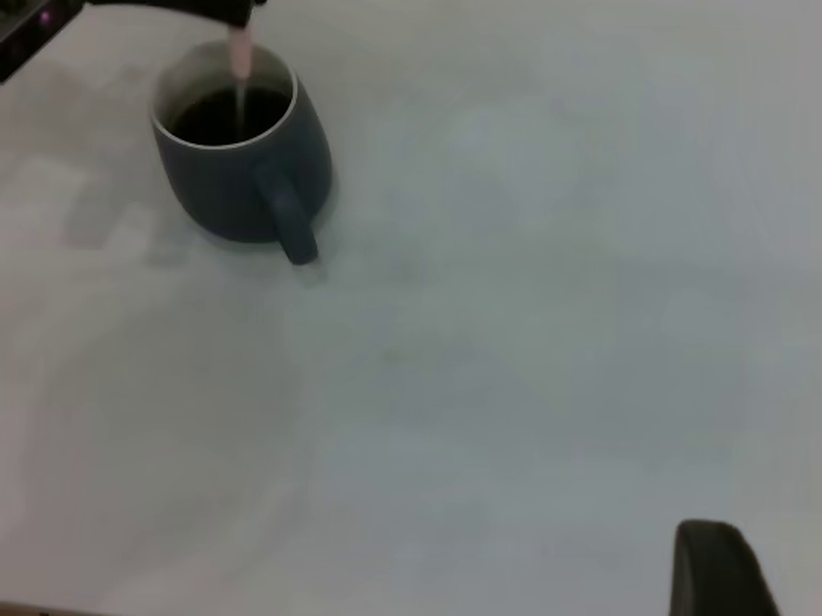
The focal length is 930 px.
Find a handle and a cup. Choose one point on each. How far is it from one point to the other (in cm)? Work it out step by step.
Handle: pixel (293, 224), depth ≈ 52.3 cm
Cup: pixel (260, 189), depth ≈ 51.6 cm
Gap in the image plane ≈ 2.5 cm
Depth gap = 52.3 - 51.6 = 0.7 cm
Straight-line distance = √(gap in the image plane² + depth gap²) = √(2.5² + 0.7²) = 2.6 cm
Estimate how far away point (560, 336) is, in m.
0.538
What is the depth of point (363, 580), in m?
0.469
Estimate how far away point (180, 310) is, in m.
0.547
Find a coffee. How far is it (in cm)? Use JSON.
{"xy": [208, 124], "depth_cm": 55.3}
